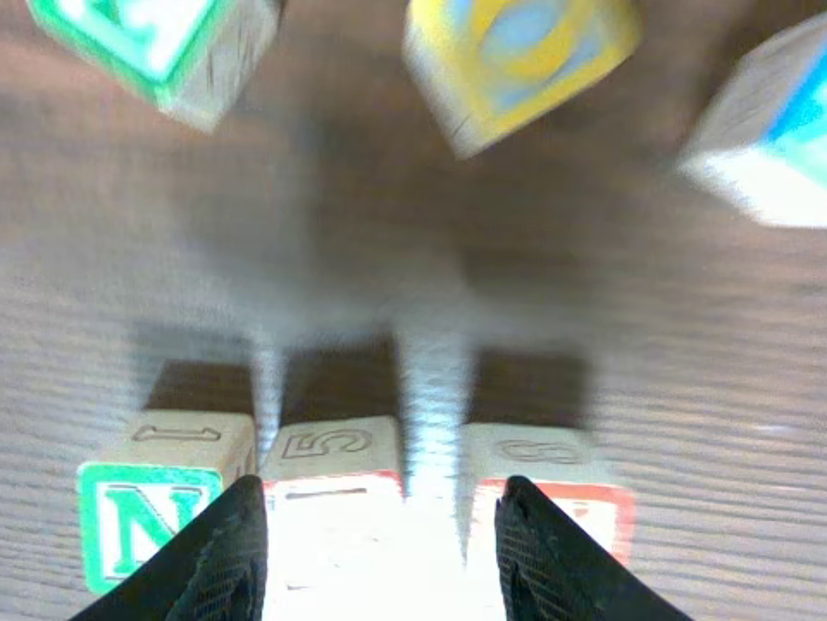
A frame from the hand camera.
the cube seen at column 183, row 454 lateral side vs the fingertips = left
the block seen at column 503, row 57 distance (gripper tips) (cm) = 8
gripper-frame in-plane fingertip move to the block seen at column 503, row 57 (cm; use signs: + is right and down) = (2, -7)
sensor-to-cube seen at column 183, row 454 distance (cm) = 12
